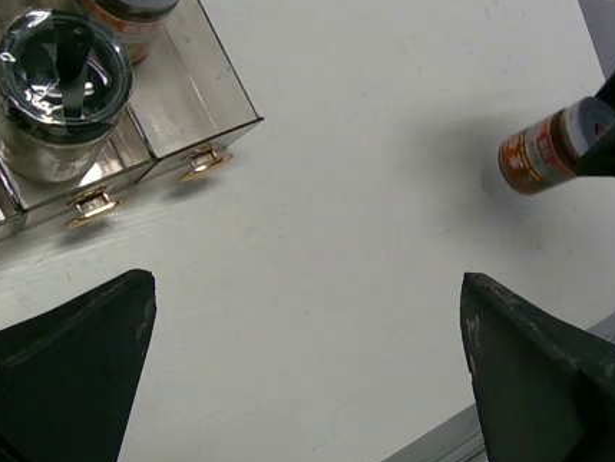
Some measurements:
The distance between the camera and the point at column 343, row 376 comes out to 0.449 m.
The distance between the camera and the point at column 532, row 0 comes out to 0.660 m.
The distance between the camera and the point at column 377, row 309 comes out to 0.476 m.
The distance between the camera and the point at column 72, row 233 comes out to 0.370 m.
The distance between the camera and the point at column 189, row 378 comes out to 0.391 m.
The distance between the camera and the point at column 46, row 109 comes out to 0.266 m.
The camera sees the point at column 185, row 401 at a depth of 0.387 m.
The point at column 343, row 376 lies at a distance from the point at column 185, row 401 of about 0.128 m.
